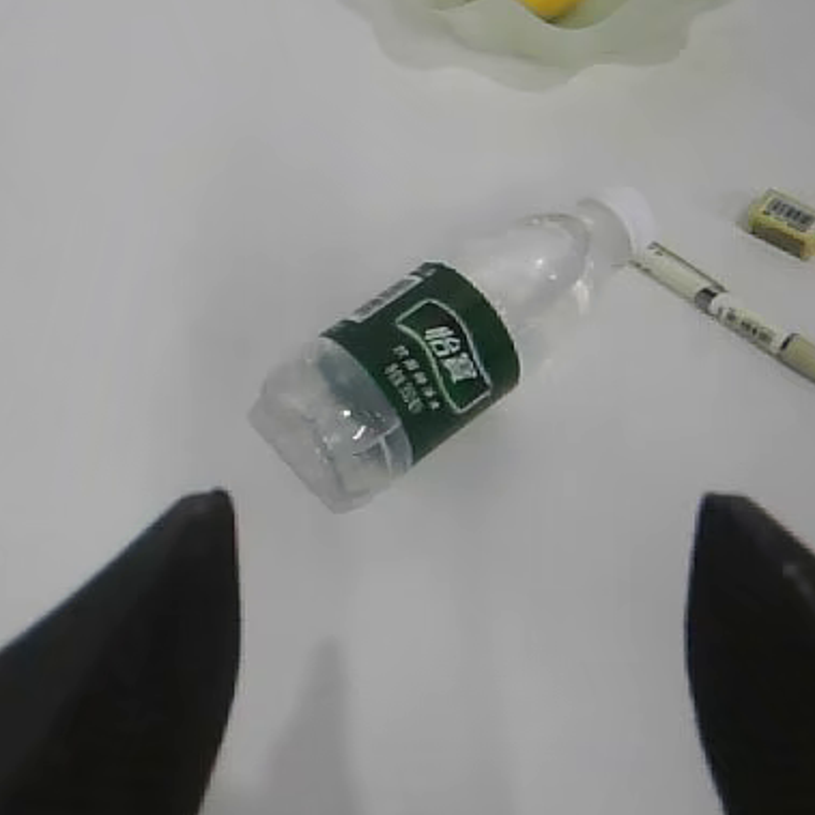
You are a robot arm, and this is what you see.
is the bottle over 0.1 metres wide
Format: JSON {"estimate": false}
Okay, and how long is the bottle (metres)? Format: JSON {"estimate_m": 0.173}
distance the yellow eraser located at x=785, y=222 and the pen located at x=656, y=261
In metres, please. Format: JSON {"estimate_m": 0.060}
